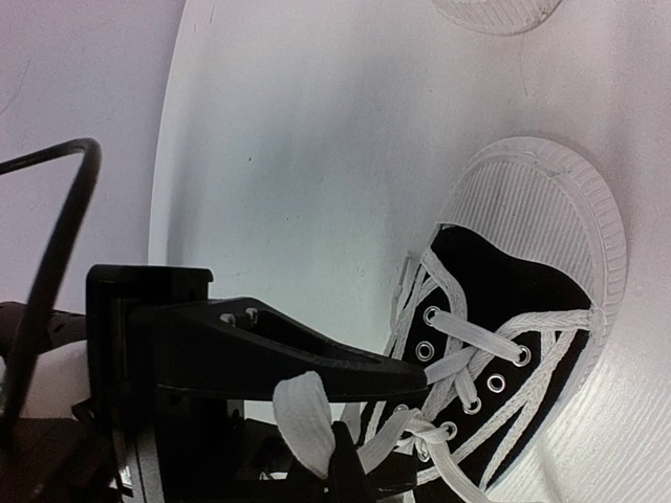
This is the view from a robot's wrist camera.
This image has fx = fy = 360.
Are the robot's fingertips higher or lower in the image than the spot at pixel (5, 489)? Higher.
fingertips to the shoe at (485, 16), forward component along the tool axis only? 10.9 centimeters.
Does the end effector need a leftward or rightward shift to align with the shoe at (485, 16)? Right.
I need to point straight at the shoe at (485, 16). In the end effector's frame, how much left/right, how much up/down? Right by 7.3 centimeters; up by 12.8 centimeters.
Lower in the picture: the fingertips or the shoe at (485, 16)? The fingertips.
